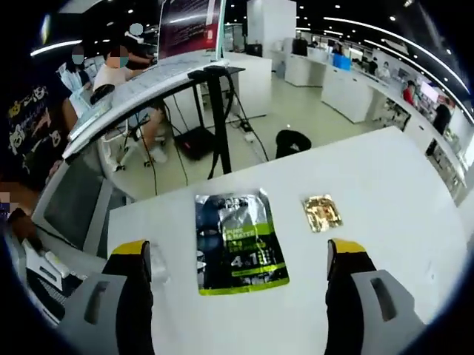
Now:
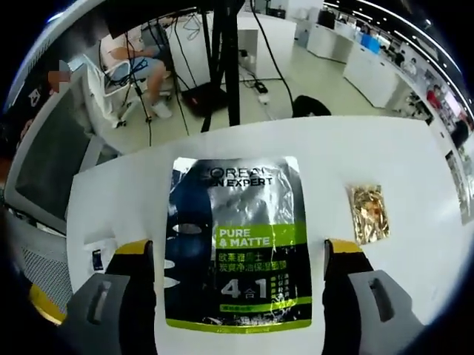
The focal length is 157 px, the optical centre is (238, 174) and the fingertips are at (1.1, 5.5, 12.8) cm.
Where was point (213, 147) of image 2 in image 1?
[217, 187]
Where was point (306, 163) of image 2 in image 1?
[274, 191]
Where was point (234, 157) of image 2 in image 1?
[229, 192]
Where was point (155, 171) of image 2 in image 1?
[181, 204]
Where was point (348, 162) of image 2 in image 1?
[302, 184]
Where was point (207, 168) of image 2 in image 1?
[215, 200]
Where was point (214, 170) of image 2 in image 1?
[219, 200]
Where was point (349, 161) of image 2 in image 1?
[303, 183]
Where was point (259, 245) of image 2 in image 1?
[248, 235]
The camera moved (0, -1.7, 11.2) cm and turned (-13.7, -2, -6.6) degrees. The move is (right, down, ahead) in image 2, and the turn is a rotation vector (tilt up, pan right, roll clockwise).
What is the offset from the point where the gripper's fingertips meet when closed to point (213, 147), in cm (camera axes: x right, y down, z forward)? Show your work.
Same point in image 1: (217, 187)
Lens distortion: too large to triangulate
Depth ≈ 15.1 cm
Right of the camera = (x - centre x) × depth / focal length = (213 - 238) × 15.1 / 157 = -2.4 cm
Down from the camera = (y - centre y) × depth / focal length = (147 - 174) × 15.1 / 157 = -2.6 cm
Offset = (right, down, depth) - fingertips = (-2.4, -2.6, 15.1) - (1.1, 5.5, 12.8) = (-3.5, -8.1, 2.3) cm
Between the fingers? no
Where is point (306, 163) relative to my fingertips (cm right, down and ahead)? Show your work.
Same point in image 1: (274, 191)
Lens distortion: too large to triangulate
Depth ≈ 14.4 cm
Right of the camera ≈ 6.7 cm
Down from the camera ≈ -1.1 cm
Offset = (right, down, depth) - fingertips = (6.7, -1.1, 14.4) - (1.1, 5.5, 12.8) = (5.6, -6.6, 1.6) cm
Between the fingers? no
